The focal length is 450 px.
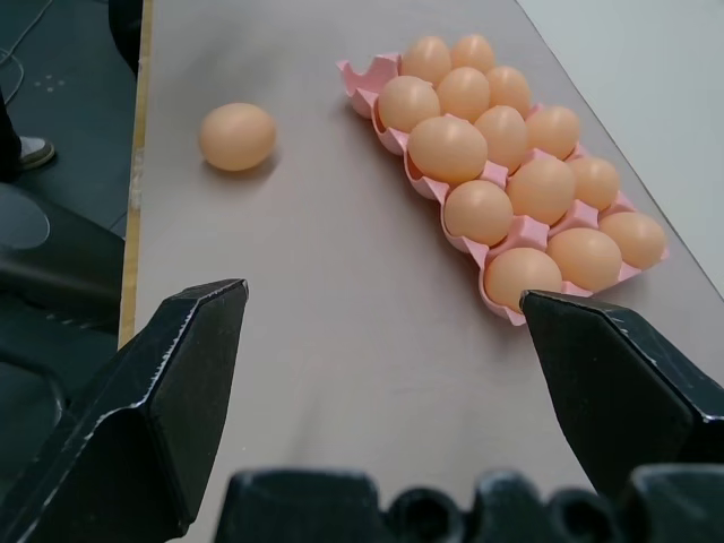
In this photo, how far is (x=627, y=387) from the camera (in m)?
0.068

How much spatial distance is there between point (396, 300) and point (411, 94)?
0.136 meters

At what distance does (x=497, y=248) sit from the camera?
0.850 feet

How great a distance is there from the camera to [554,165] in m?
0.273

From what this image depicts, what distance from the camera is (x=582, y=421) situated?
80mm

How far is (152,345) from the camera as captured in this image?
6.5 centimetres

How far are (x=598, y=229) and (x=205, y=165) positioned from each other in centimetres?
25.1

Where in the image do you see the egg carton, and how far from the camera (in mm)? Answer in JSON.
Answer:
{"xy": [390, 132], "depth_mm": 284}

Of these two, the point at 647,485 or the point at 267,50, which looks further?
the point at 267,50

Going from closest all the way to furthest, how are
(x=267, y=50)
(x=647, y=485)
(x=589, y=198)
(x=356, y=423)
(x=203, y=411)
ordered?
(x=647, y=485) → (x=203, y=411) → (x=356, y=423) → (x=589, y=198) → (x=267, y=50)

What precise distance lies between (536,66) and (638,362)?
0.448 meters

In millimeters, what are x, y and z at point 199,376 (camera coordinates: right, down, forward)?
(-25, 17, 71)

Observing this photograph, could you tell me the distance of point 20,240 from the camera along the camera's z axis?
1.219 ft

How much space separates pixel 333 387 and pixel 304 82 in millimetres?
242

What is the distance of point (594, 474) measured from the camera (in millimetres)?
76

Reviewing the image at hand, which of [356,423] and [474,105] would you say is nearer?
[356,423]

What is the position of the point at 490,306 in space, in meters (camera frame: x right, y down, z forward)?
(0.074, 0.020, 0.248)

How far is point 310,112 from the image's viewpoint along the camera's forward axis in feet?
1.073
